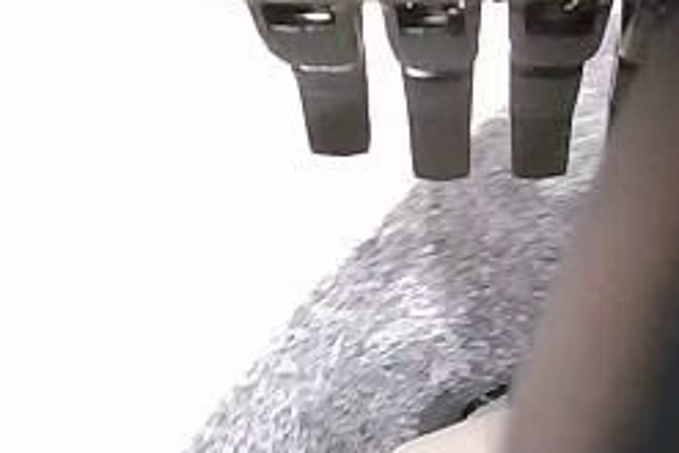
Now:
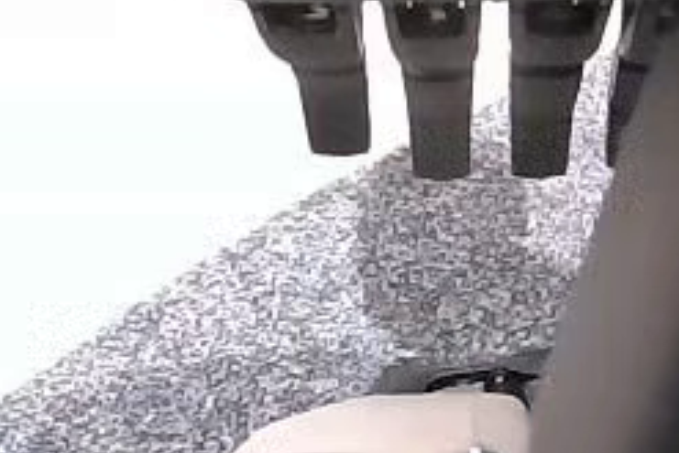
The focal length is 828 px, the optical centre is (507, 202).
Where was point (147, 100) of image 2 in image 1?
[128, 282]
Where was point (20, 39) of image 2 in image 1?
[4, 267]
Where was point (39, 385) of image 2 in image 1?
out of view
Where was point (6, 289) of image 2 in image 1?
out of view
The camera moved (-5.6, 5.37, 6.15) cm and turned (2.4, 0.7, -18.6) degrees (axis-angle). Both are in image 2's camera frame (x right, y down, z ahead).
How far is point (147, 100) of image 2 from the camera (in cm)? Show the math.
In image 1: (128, 282)
Lens distortion: small
Corrected for the turn = (128, 282) rotated by (-2.4, -0.7, 18.6) degrees = (104, 189)
Shift in y = 189 - 100 = 89 px
Pixels from centre = 189 - 202 = -13 px
Depth = (focal length × move down - pixels from centre × move ahead) / shift = (828 × 5.37 - (-13) × 6.15) / 89 = (4446.36 - (-79.95)) / 89 = 4526.31 / 89 = 50.9 cm
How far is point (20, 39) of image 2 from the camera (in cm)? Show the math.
In image 1: (4, 267)
Lens distortion: small
Corrected for the turn = (4, 267) rotated by (-2.4, -0.7, 18.6) degrees = (-10, 135)
Shift in y = 135 - 39 = 96 px
Pixels from centre = 135 - 202 = -67 px
Depth = (focal length × move down - pixels from centre × move ahead) / shift = (828 × 5.37 - (-67) × 6.15) / 96 = (4446.36 - (-412.05)) / 96 = 4858.41 / 96 = 50.6 cm
